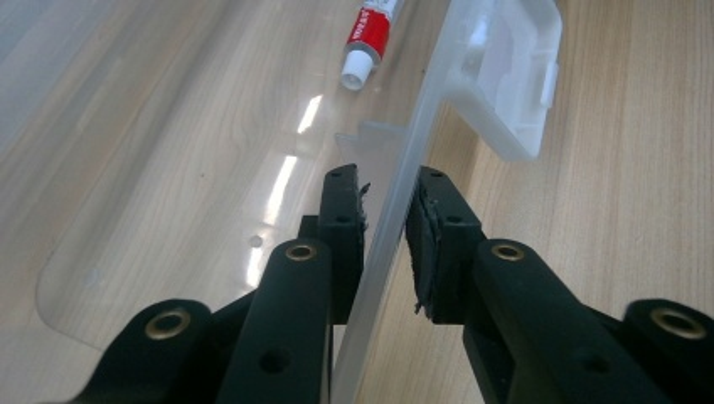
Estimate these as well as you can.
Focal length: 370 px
> Of the point at (79, 219) and the point at (154, 356), is the latter farther from the camera?
A) Yes
B) No
B) No
> How far would I have to move to get from the point at (79, 219) to the point at (122, 174) in a straight line?
A) 0.5 cm
B) 1.0 cm
C) 1.8 cm
D) 3.2 cm
D) 3.2 cm
> Can you estimate how far the point at (256, 130) is from the point at (271, 133)?
1.0 cm.
> For this image, determine the depth of the point at (27, 138).
A) 97.0 cm
B) 22.4 cm
C) 59.5 cm
D) 36.5 cm
B) 22.4 cm
